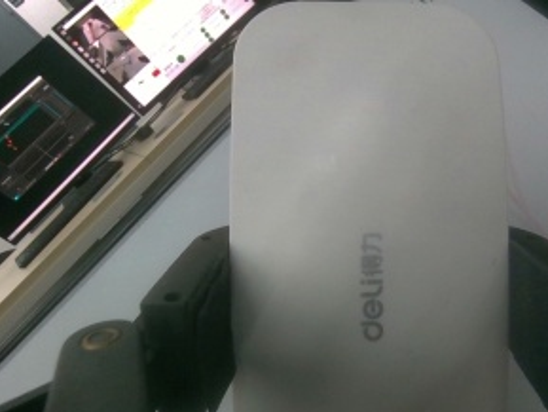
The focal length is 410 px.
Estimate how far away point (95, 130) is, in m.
1.428
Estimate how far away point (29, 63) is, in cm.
127.7
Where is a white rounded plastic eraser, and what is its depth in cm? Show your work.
Pixel: (368, 224)
Endpoints: (232, 229), (505, 229)
Size in pixels = 505 - 232 = 273 px
True size ≈ 6.0 cm
Distance = focal length · true size / size in pixels = 410 · 6.0 / 273 = 9.0 cm
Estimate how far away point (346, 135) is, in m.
0.091
